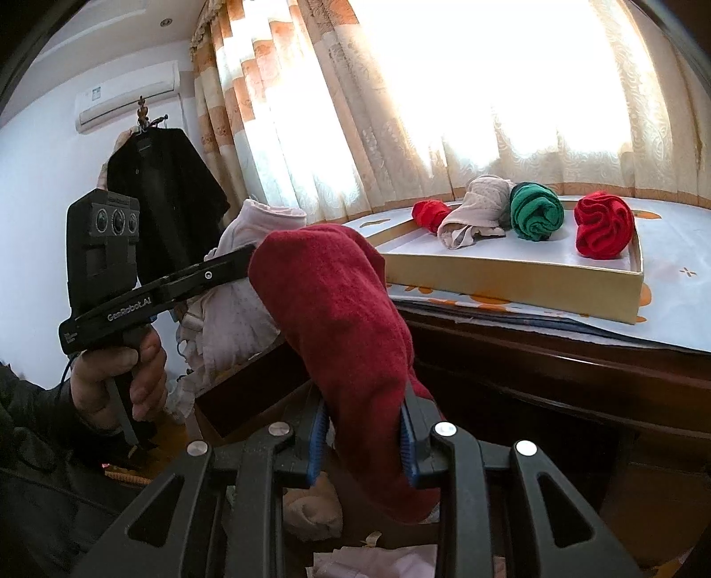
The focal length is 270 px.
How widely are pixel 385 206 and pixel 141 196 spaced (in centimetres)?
103.0

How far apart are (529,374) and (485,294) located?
0.183 ft

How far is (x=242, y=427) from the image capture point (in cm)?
31.7

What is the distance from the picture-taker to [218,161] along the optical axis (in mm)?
1315

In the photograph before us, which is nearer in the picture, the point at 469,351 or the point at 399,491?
the point at 399,491

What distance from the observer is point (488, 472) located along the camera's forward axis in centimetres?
6.4

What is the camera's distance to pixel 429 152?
23.75 inches

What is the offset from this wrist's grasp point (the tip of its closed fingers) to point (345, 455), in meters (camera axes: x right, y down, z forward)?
(-0.006, 0.020, -0.035)

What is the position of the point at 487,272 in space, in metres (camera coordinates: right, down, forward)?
(0.075, -0.020, 0.144)

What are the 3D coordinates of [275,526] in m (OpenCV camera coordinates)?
(-0.019, 0.051, 0.047)

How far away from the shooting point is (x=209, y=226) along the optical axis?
108.1 cm

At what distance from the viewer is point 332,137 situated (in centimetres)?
78.9

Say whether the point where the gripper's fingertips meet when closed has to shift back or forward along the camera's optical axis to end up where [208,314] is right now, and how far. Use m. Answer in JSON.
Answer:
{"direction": "forward", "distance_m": 0.047}

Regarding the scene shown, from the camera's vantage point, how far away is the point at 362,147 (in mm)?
730

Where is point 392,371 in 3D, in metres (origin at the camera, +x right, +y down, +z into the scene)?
(0.012, 0.022, 0.092)

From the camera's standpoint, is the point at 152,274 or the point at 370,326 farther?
the point at 152,274

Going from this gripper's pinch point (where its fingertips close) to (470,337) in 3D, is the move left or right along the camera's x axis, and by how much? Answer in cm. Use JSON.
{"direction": "right", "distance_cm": 5.9}

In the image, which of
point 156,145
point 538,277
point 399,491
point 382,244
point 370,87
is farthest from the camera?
point 156,145

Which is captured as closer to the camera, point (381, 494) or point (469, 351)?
point (381, 494)

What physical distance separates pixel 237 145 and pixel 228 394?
1.453 meters

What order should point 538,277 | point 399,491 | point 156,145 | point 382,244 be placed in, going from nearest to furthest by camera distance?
point 399,491 < point 538,277 < point 382,244 < point 156,145

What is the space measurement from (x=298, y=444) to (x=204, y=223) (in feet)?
4.159

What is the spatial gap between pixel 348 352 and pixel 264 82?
3.992 ft

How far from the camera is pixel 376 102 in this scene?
59.9 cm

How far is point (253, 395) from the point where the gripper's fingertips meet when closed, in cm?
25.2

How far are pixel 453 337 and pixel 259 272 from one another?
107 mm

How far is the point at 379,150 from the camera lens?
0.694 m
